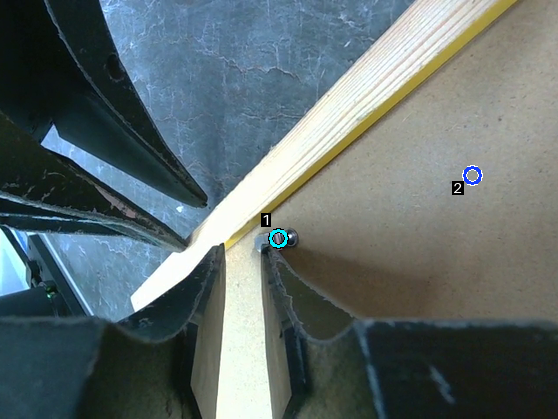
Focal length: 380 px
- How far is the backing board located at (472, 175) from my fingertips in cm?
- 8 cm
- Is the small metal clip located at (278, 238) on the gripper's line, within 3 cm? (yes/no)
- yes
